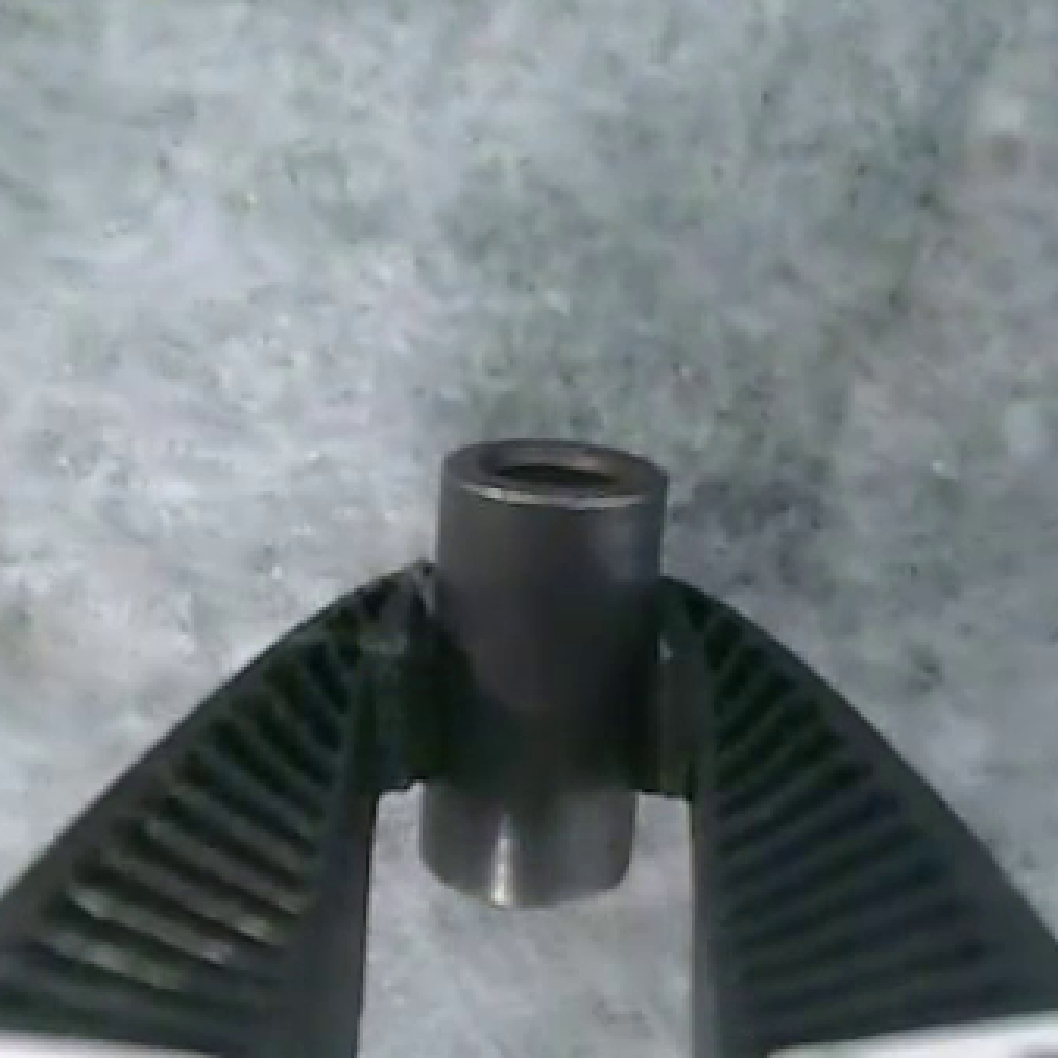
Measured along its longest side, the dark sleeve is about four centimetres.
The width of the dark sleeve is two centimetres.
